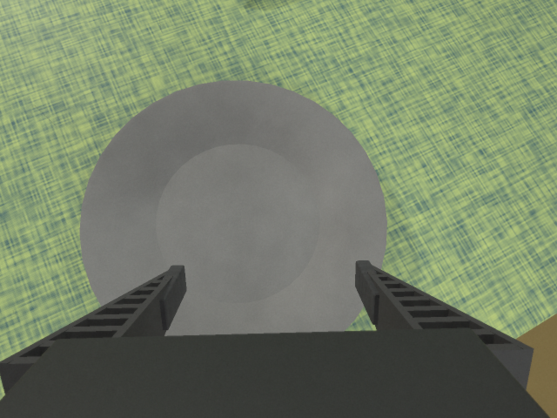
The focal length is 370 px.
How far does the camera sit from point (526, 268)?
0.26 metres

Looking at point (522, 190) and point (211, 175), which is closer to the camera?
point (211, 175)

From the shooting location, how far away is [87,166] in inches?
9.79

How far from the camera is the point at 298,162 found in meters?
0.26

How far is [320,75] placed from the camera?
282 millimetres

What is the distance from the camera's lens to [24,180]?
243mm

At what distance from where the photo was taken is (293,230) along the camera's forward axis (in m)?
0.24

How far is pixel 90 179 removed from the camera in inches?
8.97

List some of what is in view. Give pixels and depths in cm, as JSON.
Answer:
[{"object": "plate", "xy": [236, 210], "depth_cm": 24.5}]

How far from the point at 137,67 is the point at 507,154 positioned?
28.3cm

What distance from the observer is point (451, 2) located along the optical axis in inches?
12.21

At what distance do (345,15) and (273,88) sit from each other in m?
0.10

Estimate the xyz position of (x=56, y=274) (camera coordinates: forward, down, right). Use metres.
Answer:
(0.230, 0.041, -0.138)

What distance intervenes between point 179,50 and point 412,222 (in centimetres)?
21.2

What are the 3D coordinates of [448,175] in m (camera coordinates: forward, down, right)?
(0.269, -0.024, 0.124)

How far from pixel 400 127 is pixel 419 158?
27 mm
